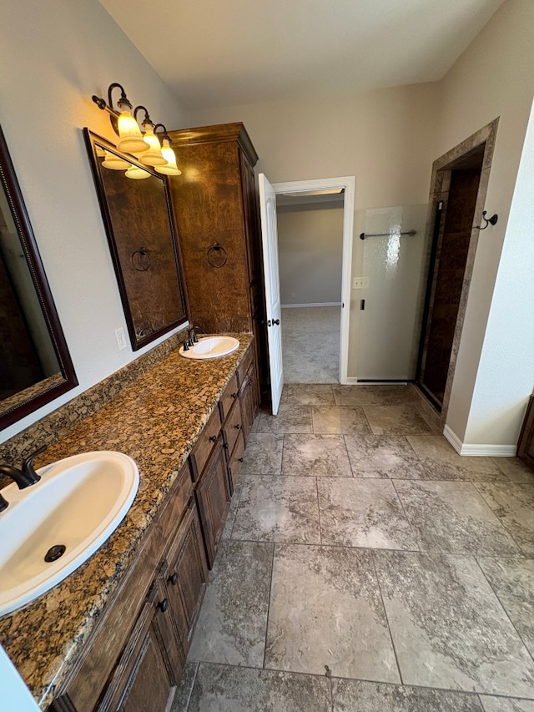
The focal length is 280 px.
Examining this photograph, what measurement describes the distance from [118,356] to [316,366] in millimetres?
2658

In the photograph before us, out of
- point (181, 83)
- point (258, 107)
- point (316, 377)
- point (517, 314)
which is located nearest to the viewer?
point (517, 314)

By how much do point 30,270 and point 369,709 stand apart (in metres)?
1.98

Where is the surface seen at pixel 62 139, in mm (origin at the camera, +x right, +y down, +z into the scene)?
(-872, -924, 1209)

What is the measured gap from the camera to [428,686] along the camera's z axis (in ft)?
3.37

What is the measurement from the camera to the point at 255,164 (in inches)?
105

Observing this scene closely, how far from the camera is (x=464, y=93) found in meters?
2.00

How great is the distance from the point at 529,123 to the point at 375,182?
1.30 metres

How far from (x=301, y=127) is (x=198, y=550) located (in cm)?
321

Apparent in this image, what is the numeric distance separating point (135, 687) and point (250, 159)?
3.07 metres

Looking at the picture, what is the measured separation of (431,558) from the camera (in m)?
1.43

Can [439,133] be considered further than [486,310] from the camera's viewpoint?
Yes

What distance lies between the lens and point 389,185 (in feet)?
8.63

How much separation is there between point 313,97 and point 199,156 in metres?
1.23

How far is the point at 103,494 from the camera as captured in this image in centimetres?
92

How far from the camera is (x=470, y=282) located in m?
1.97

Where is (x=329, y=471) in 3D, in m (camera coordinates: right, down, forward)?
(0.45, 0.83, 2.03)

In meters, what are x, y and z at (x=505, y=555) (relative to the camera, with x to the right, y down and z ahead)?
(1.19, 1.00, 1.42)

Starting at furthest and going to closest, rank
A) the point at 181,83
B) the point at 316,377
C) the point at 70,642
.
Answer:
the point at 316,377, the point at 181,83, the point at 70,642

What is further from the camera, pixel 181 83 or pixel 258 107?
pixel 258 107

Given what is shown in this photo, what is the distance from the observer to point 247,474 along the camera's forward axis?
2.04 m

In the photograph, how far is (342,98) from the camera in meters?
2.43
